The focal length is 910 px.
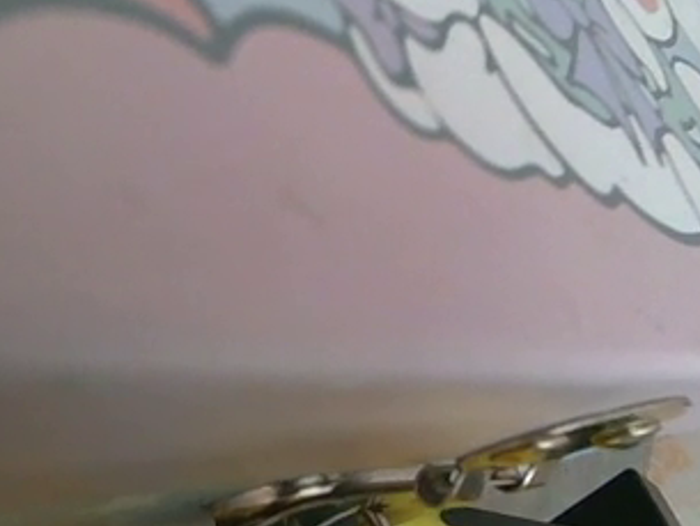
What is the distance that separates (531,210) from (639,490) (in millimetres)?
131

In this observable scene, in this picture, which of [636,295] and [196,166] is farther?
[636,295]

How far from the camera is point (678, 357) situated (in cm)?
7.7

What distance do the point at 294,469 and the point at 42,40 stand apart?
0.038 m

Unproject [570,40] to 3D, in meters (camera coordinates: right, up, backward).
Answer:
(0.021, 0.021, -0.091)

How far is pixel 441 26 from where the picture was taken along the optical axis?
7.3 centimetres

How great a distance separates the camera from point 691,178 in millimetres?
97

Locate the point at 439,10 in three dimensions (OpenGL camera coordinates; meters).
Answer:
(0.007, 0.020, -0.074)

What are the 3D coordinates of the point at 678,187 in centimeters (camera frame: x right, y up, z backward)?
(3.2, 0.7, -9.3)

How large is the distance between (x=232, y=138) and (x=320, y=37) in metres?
0.013

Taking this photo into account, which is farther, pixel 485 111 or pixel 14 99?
pixel 485 111

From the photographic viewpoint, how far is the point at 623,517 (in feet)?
0.598

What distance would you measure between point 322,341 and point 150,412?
0.010 metres

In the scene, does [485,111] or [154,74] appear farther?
[485,111]

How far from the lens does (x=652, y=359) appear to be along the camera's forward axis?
0.242ft

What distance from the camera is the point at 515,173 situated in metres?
0.071

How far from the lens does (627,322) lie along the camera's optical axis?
0.073 metres

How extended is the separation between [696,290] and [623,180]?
0.012 m

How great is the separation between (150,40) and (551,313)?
0.034 meters

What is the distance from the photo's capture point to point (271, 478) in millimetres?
70

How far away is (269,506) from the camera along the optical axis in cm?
7.3
